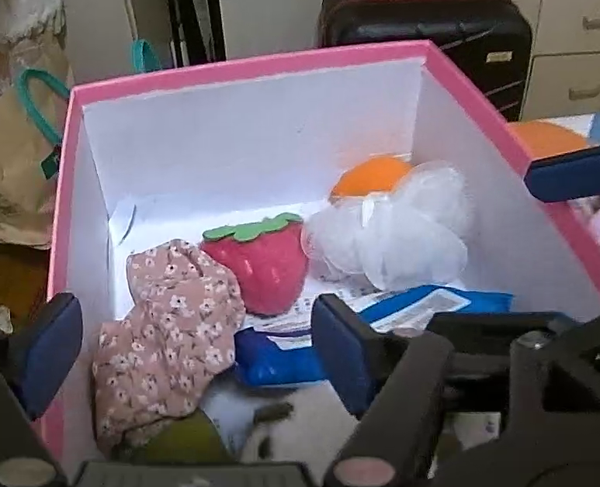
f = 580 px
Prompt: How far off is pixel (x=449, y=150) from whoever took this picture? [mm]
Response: approximately 313 millimetres

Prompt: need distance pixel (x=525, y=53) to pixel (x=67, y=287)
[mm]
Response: approximately 890 millimetres

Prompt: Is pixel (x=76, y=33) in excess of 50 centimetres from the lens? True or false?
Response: true

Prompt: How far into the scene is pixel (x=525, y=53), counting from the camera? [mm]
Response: approximately 885 millimetres

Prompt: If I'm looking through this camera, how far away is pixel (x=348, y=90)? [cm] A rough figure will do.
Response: approximately 32 centimetres

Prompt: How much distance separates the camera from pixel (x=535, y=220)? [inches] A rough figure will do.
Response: approximately 10 inches

